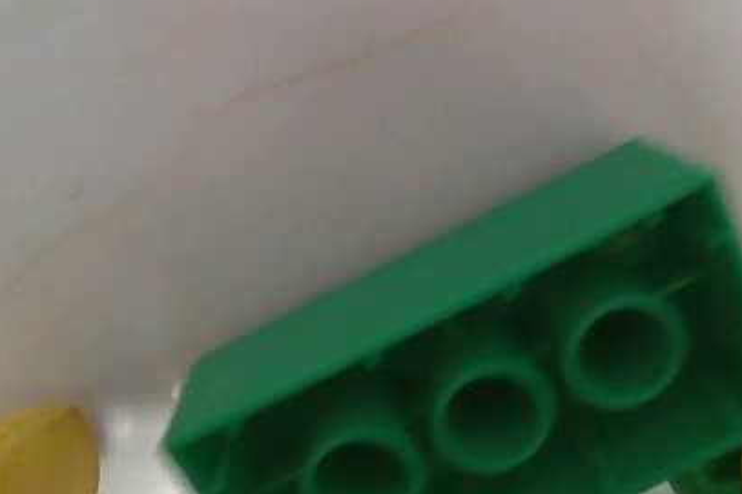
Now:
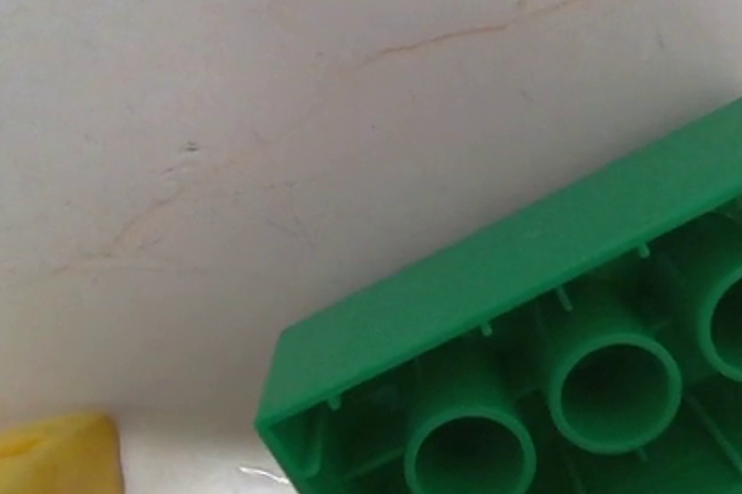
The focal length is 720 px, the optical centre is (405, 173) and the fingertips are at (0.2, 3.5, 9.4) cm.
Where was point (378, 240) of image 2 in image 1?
[266, 271]
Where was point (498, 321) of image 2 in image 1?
[384, 355]
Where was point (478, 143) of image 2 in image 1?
[350, 175]
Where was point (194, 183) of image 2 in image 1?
[82, 228]
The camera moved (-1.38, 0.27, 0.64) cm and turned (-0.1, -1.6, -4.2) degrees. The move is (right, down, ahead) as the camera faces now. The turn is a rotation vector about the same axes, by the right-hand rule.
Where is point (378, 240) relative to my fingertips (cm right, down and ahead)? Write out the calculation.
In image 1: (266, 271)
Lens distortion: small
Corrected for the turn = (266, 271) rotated by (0.1, 1.6, 4.2) degrees = (280, 260)
Parallax in x = 280 - 378 = -98 px
Pixels from centre = 280 - 405 = -125 px
Depth = (focal length * move right - pixels from centre * move ahead) / parallax = (720 * (-1.38) - (-125) * 0.64) / (-98) = (-993.6 - (-80)) / (-98) = -913.6 / (-98) = 9.3 cm
Right of the camera = (x - centre x) * depth / focal length = (378 - 405) * 9.3 / 720 = -0.3 cm
Down from the camera = (y - centre y) * depth / focal length = (240 - 173) * 9.3 / 720 = 0.9 cm
Offset = (right, down, depth) - fingertips = (-0.3, 0.9, 9.3) - (0.2, 3.5, 9.4) = (-0.5, -2.6, -0.1) cm
Would closing now pinch that exact spot? no
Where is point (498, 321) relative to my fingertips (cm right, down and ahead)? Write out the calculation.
In image 1: (384, 355)
Lens distortion: small
Corrected for the turn = (384, 355) rotated by (0.1, 1.6, 4.2) degrees = (391, 352)
Parallax in x = 391 - 498 = -107 px
Pixels from centre = 391 - 405 = -14 px
Depth = (focal length * move right - pixels from centre * move ahead) / parallax = (720 * (-1.38) - (-14) * 0.64) / (-107) = (-993.6 - (-8.96)) / (-107) = -984.64 / (-107) = 9.2 cm
Right of the camera = (x - centre x) * depth / focal length = (498 - 405) * 9.2 / 720 = 1.2 cm
Down from the camera = (y - centre y) * depth / focal length = (321 - 173) * 9.2 / 720 = 1.9 cm
Offset = (right, down, depth) - fingertips = (1.2, 1.9, 9.2) - (0.2, 3.5, 9.4) = (1.0, -1.6, -0.2) cm
Would closing now pinch that exact spot? maybe
